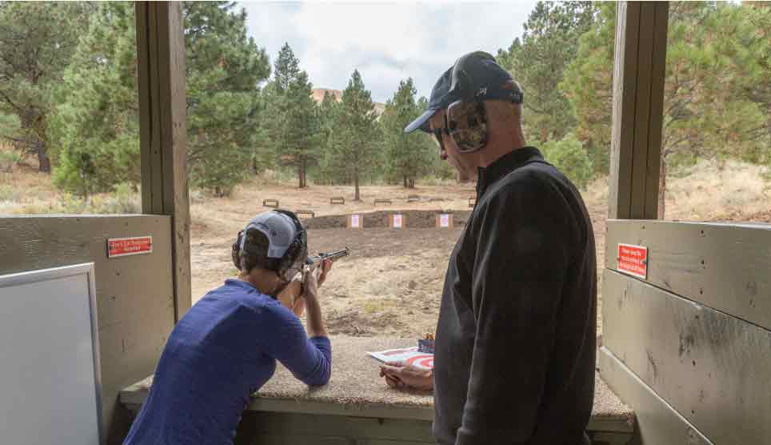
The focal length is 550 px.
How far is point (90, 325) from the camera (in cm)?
152.8
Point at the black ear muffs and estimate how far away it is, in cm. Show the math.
Location: (288, 255)
Edge pixels: (231, 258), (307, 242)
Apparent size = √((307 − 231)² + (258 − 242)²) = 78 px
Actual size ≈ 21.8 cm
Distance from the camera = focal length × actual size ÷ apparent size = 550 × 21.8 ÷ 78 = 153.7 cm
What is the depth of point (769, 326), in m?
0.901
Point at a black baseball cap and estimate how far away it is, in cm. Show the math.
Location: (469, 86)
Edge pixels: (404, 129), (508, 71)
Apparent size = √((508 − 404)² + (129 − 71)²) = 119 px
Actual size ≈ 22.1 cm
Distance from the camera = focal length × actual size ÷ apparent size = 550 × 22.1 ÷ 119 = 102.1 cm
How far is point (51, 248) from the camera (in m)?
1.426
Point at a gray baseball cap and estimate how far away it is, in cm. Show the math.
Location: (273, 231)
Edge pixels: (251, 220), (293, 241)
Apparent size = √((293 − 251)² + (241 − 220)²) = 47 px
Actual size ≈ 12.8 cm
Distance from the camera = focal length × actual size ÷ apparent size = 550 × 12.8 ÷ 47 = 149.8 cm
